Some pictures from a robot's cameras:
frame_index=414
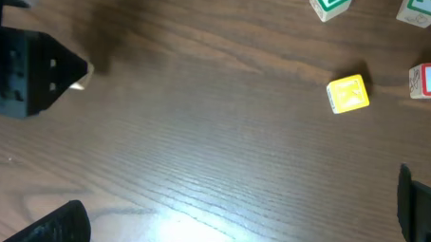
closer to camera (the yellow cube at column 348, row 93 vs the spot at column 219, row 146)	the yellow cube at column 348, row 93
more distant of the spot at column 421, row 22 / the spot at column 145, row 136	the spot at column 145, row 136
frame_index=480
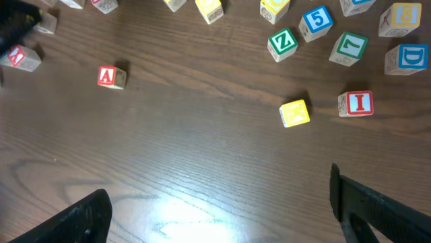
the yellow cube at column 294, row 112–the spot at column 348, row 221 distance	21.6 centimetres
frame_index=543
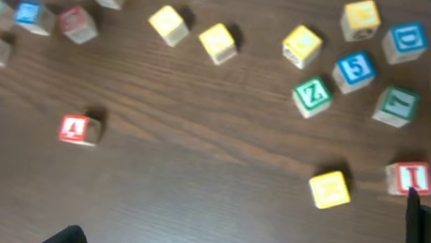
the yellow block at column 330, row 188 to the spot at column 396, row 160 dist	8.5 centimetres
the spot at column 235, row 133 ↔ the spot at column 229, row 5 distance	16.5 centimetres
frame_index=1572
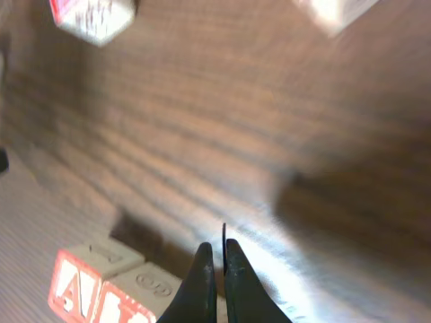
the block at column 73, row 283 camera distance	13.2 centimetres
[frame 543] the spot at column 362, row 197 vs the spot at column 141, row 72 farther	the spot at column 141, row 72
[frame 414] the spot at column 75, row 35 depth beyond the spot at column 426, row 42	9.7 centimetres
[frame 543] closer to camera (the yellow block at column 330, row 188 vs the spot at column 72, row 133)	the yellow block at column 330, row 188
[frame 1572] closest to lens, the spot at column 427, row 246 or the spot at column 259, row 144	the spot at column 427, row 246
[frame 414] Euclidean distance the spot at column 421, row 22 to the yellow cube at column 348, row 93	10.3 centimetres
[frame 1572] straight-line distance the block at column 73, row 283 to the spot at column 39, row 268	7.8 centimetres
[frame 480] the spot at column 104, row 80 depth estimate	34.4 centimetres
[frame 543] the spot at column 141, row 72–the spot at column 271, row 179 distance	20.8 centimetres
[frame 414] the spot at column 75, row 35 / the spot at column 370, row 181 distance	37.8 centimetres
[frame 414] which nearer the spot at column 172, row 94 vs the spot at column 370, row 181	the spot at column 370, row 181
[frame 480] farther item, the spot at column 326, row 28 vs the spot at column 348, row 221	the spot at column 326, row 28
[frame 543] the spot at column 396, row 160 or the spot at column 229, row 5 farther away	the spot at column 229, row 5
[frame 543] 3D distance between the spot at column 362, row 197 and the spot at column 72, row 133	32.6 centimetres
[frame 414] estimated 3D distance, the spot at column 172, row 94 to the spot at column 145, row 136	5.8 centimetres
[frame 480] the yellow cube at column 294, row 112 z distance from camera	28.7 centimetres
